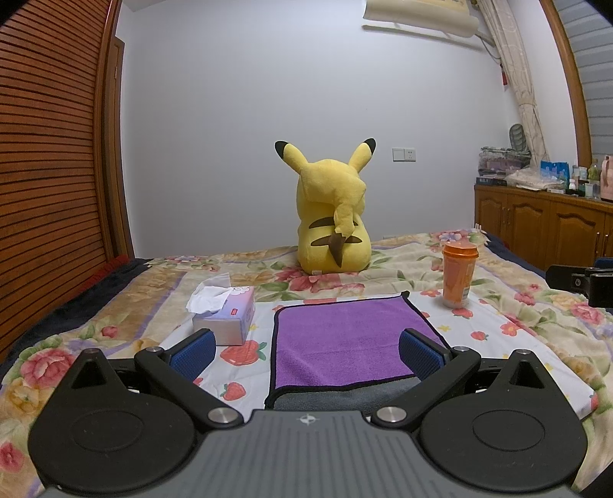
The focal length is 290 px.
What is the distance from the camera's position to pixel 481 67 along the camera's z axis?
60.90 inches

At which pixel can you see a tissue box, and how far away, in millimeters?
(226, 314), 475 millimeters

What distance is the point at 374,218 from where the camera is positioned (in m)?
1.887

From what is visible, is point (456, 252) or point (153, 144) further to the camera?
point (153, 144)

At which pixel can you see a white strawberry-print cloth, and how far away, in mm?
(475,330), 466 mm

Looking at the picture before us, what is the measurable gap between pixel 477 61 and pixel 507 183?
1088mm

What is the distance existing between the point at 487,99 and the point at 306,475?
2.501 m

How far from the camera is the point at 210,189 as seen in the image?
175.1 cm

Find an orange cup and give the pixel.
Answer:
[458, 278]

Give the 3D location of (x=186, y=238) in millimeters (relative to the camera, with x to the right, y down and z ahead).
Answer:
(-853, -185, 1834)

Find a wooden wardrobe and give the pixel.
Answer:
[46, 153]

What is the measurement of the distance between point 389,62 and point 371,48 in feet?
0.541

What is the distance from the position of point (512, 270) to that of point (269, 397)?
0.868m

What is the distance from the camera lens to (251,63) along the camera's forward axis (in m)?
1.516

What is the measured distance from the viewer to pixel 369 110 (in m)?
1.669

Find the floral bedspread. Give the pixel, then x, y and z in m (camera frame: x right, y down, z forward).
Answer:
[115,307], at (-0.498, 0.106, 0.603)

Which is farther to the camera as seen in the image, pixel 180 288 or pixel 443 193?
pixel 443 193

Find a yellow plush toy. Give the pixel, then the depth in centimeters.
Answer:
(331, 226), 84.5 centimeters

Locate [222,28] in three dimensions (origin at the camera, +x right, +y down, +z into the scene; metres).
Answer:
(-0.609, -1.662, 1.404)

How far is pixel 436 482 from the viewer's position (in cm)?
3.6

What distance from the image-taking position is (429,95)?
163.9cm

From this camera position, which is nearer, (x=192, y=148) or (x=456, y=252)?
(x=456, y=252)

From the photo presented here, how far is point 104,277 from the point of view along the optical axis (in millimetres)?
732
